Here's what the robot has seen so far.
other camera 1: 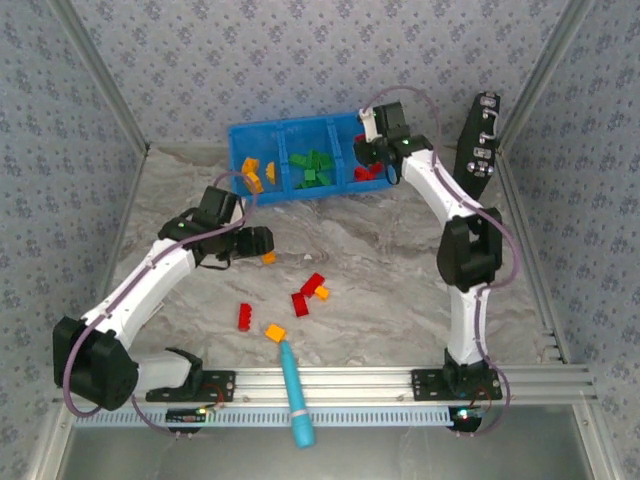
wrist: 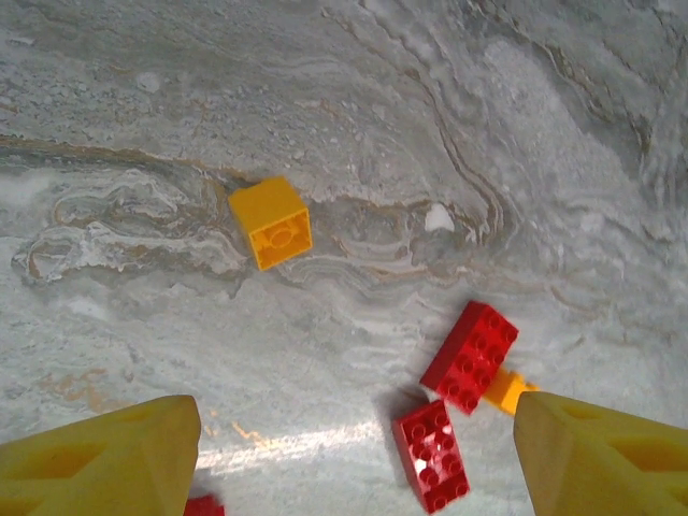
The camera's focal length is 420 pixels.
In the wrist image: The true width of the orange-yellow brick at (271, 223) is 3.3 cm.
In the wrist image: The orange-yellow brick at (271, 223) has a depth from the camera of 20.2 cm.
